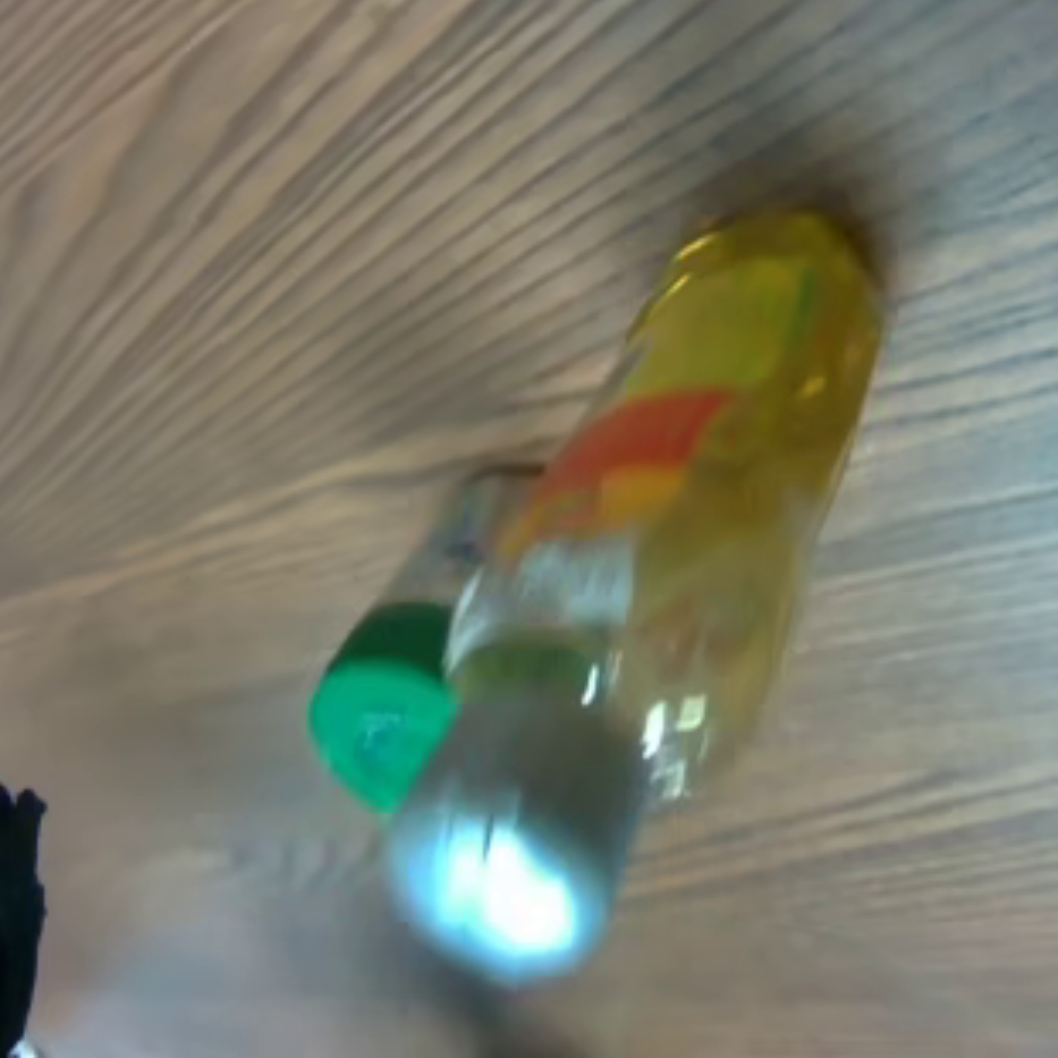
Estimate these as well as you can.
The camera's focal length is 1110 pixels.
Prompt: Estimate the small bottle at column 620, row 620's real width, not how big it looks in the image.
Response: Around 0.047 m

